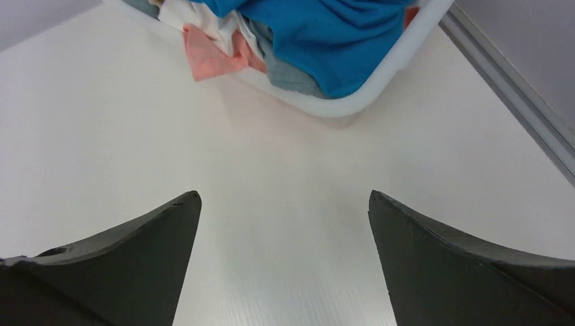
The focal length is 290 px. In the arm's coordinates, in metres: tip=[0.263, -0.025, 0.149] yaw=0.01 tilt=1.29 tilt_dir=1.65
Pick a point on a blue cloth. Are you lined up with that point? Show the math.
Blue cloth: at (336, 35)
Where the gripper would land if lowered straight down: (319, 238)
Offset right in the picture: about 0.032 m
Offset up in the picture: about 0.135 m
Picture right, in the arm's axes = (cos(yaw), sin(yaw)) = (cos(0.01), sin(0.01)) = (1.000, 0.010)
Picture up, in the arm's axes = (-sin(yaw), cos(yaw)) = (-0.010, 1.000)
Move = offset right * picture right + offset up * picture up = 0.032 * (1.000, 0.010) + 0.135 * (-0.010, 1.000) = (0.031, 0.135) m
New position = tip + move = (0.263, -0.025) + (0.031, 0.135) = (0.294, 0.110) m
Length of the move = sqrt(0.031^2 + 0.135^2) = 0.139 m
Lined up (within 0.02 m)? 0.139 >= 0.02, so no
